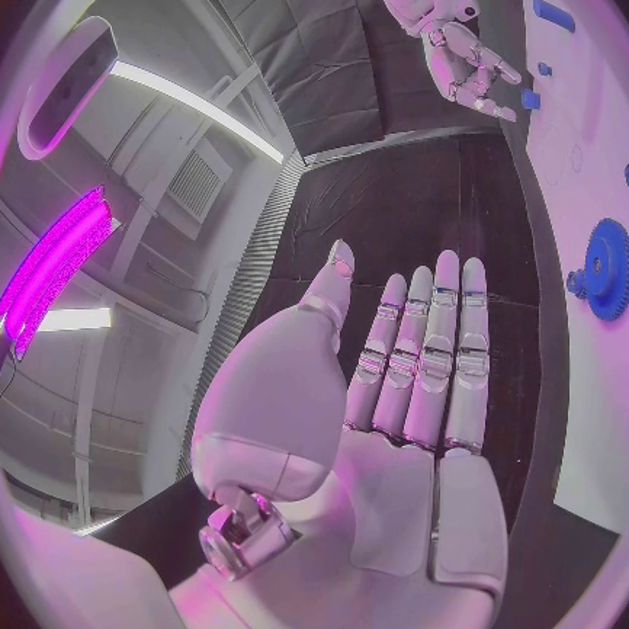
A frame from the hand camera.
| pixel <408, 103> z-depth | 81 centimeters |
| sensor-to-pixel <227, 298> distance | 172 centimeters |
| nearest pick (pixel <467, 159>, pixel <252, 227>) | pixel <467, 159> |
| sensor-to-pixel <302, 135> distance | 117 centimeters |
| pixel <204, 384> distance from lens | 154 centimeters |
| d(pixel <408, 103>, pixel <252, 227>) | 171 centimeters |
